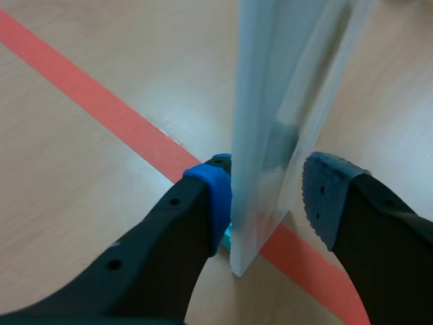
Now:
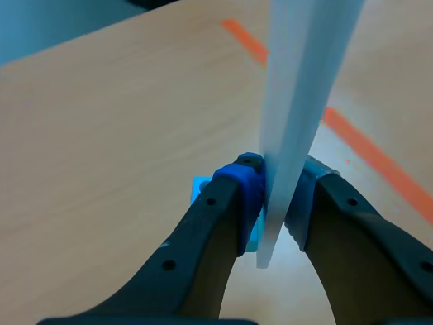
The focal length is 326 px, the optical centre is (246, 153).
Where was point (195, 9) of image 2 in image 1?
out of view
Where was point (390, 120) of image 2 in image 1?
[108, 38]
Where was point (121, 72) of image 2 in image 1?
out of view
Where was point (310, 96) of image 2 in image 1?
moved
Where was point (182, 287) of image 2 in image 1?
on the gripper
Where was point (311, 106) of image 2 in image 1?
moved
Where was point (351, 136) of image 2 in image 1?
[48, 67]
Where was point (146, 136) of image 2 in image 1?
out of view
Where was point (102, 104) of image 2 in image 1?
out of view
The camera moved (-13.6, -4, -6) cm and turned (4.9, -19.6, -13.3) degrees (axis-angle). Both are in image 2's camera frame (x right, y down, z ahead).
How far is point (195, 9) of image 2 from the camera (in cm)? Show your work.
In image 1: out of view, so can't triangulate
Estimated depth ≈ 46.8 cm
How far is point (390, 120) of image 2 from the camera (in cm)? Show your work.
In image 1: (108, 38)
Lens distortion: small
Without the rotation = (108, 38) rotated by (-4.9, 19.6, 13.3) degrees = (252, 61)
Disparity in x = 252 - 390 = -138 px
Pixels from centre = 252 - 246 = 6 px
Depth = (focal length × move right - pixels from centre × move ahead) / disparity = (326 × (-13.6) - 6 × (-6)) / (-138) = (-4433.6 - (-36)) / (-138) = -4397.6 / (-138) = 31.9 cm
